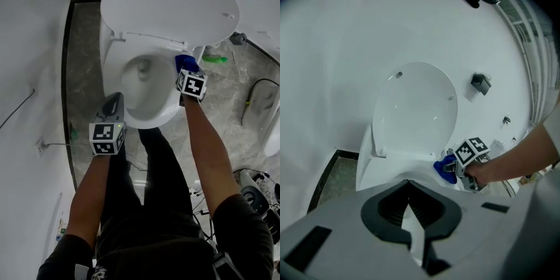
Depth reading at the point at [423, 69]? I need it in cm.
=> 25.8
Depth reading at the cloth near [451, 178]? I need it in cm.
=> 32.6
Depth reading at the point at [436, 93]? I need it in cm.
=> 32.3
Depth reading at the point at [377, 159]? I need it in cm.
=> 28.2
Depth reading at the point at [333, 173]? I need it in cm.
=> 42.9
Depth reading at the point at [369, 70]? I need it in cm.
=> 36.1
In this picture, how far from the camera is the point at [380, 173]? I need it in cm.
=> 24.5
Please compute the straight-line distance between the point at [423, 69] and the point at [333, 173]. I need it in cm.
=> 91.7
